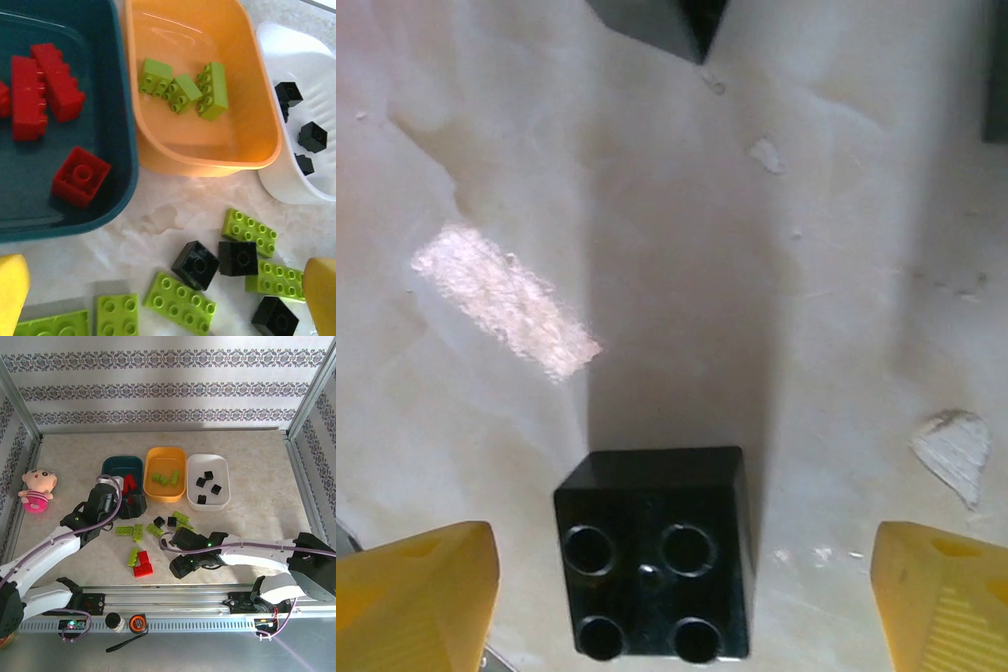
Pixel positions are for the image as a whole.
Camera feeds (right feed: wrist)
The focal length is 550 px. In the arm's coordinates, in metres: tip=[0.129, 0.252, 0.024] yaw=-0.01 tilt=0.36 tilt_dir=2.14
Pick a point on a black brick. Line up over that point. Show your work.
Black brick: pixel (654, 553)
Going straight down, the gripper lands at: (686, 550)
Gap right in the picture ≈ -0.004 m
Gap up in the picture ≈ 0.002 m
Picture right, in the arm's axes = (cos(yaw), sin(yaw)) = (cos(-0.01), sin(-0.01)) = (1.000, -0.010)
Picture up, in the arm's axes = (-sin(yaw), cos(yaw)) = (0.010, 1.000)
Move = gap right × picture right + gap up × picture up = -0.004 × (1.000, -0.010) + 0.002 × (0.010, 1.000) = (-0.004, 0.002) m
New position = tip + move = (0.129, 0.252) + (-0.004, 0.002) = (0.125, 0.254) m
Length of the move = √((-0.004)² + 0.002²) = 0.004 m
Lined up to begin with (within 0.02 m)? 0.004 < 0.02, so yes
